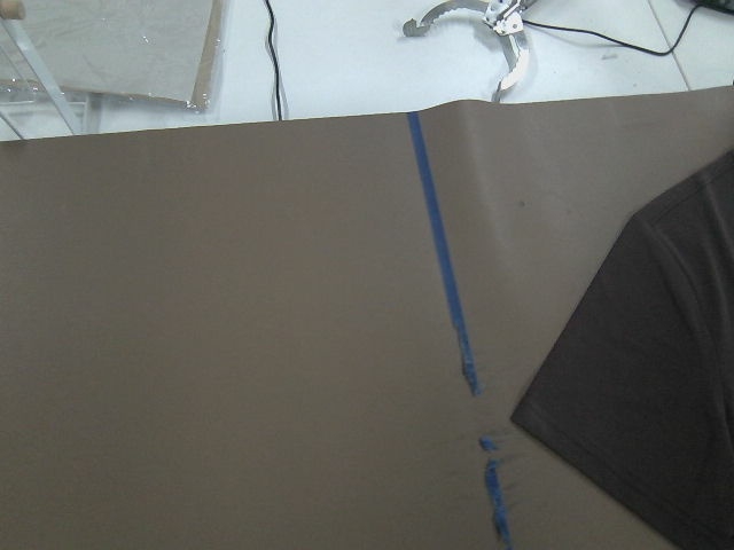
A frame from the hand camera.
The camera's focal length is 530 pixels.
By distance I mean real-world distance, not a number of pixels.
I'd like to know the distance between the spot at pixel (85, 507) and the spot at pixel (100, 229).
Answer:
8 inches
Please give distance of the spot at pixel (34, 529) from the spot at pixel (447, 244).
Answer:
14 inches
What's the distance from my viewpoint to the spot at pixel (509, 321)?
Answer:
17 inches
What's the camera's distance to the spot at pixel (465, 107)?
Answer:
19 inches
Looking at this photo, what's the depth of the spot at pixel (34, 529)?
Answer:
13 inches
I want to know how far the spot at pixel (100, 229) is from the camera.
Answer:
16 inches
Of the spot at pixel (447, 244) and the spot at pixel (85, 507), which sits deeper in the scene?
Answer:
The spot at pixel (447, 244)
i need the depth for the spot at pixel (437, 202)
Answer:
18 inches
